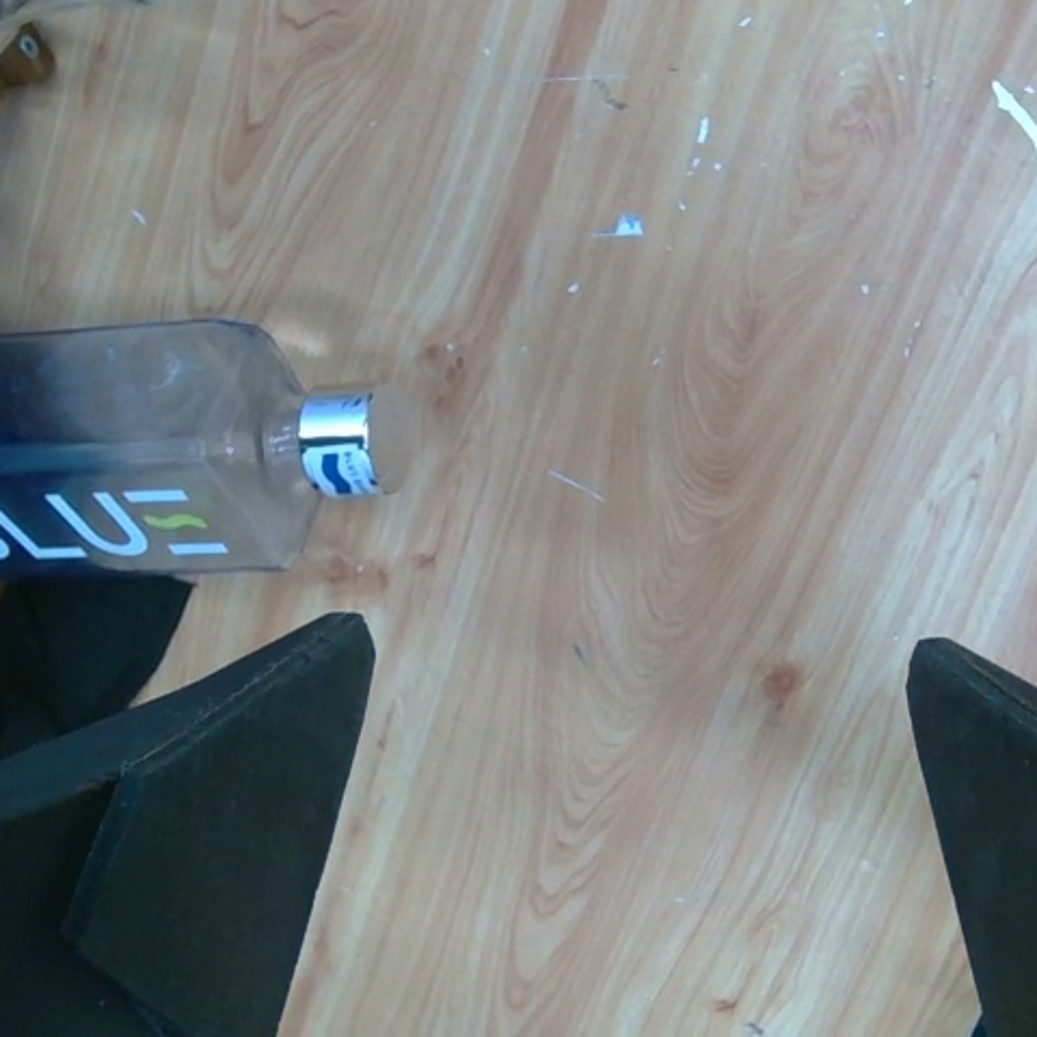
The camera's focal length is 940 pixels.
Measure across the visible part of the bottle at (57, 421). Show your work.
Physical size ≈ 7.5 cm
Opposite edges: (55, 333), (63, 575)
Size in the image = sqrt((63 - 55)^2 + (575 - 333)^2) = 242 px
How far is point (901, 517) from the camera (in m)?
0.329
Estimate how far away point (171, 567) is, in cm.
29.0
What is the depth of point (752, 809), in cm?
35.0
